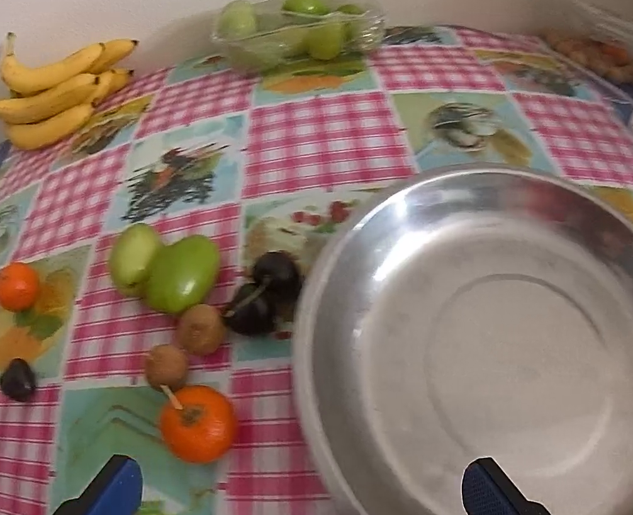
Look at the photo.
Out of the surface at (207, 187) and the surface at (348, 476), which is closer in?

surface at (348, 476)

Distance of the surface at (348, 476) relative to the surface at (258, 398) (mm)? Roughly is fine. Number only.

70

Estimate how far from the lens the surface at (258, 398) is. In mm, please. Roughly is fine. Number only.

186

